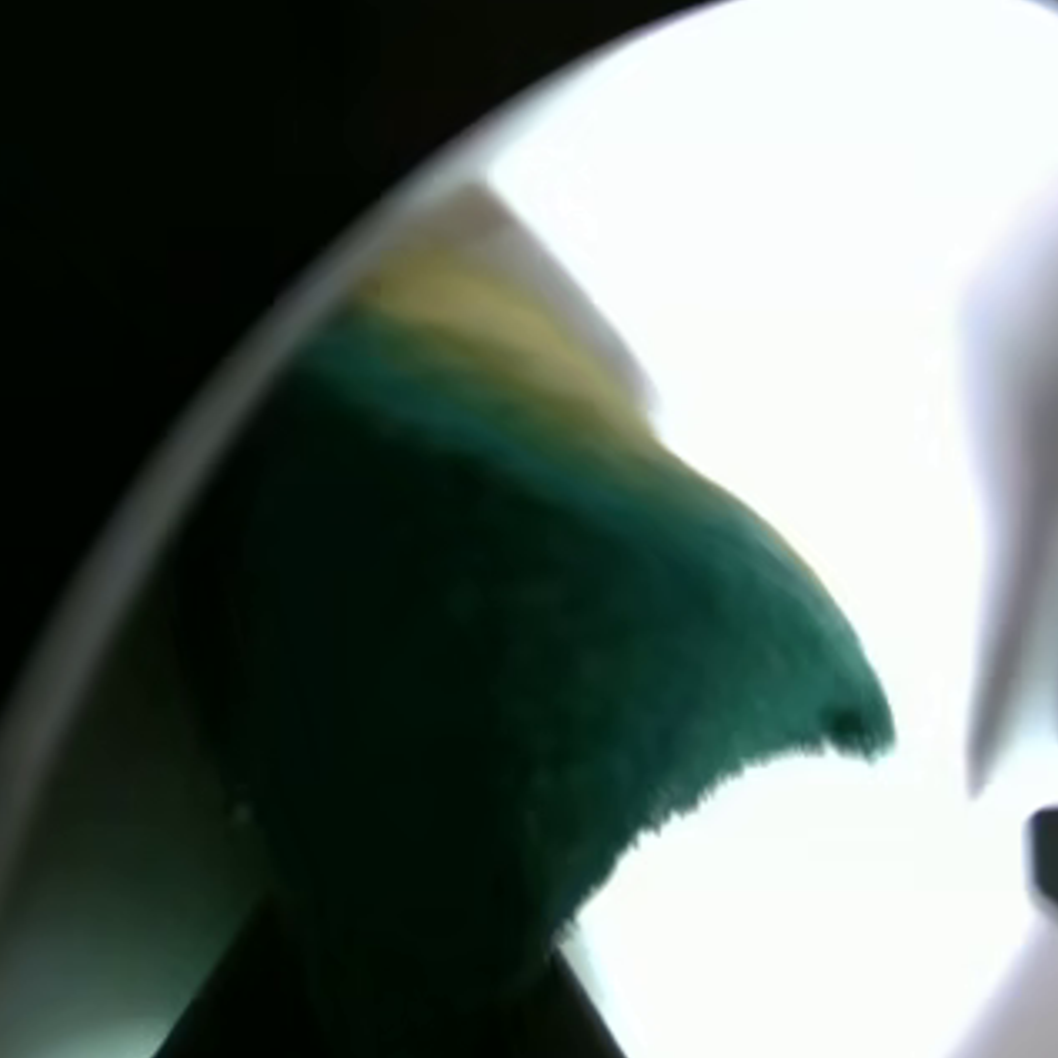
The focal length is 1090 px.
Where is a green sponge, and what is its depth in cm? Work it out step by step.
Position in the image: (518, 635)
Opposite edges: (264, 414), (612, 866)
Size in pixels = √((612 − 264)² + (866 − 414)²) = 570 px
Real size ≈ 4.3 cm
Depth = focal length × real size ÷ size in pixels = 1090 × 4.3 ÷ 570 = 8.2 cm
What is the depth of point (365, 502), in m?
0.082
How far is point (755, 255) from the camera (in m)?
0.112
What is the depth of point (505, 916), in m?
0.075
